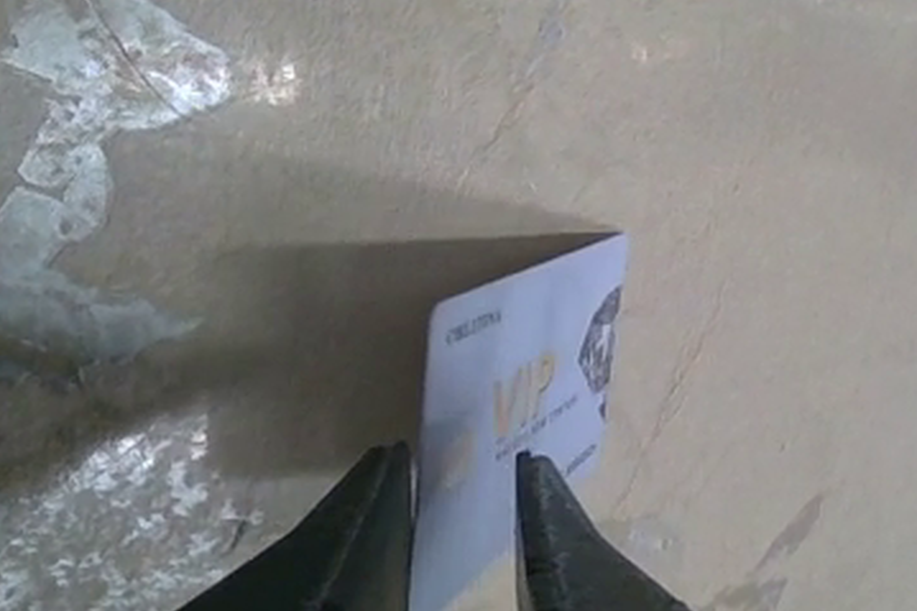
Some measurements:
The approach depth from the fingertips to the silver-grey credit card near (524,374) is about 40 mm.
The left/right displacement of the silver-grey credit card near (524,374) relative to the tool tip is 10 mm right.
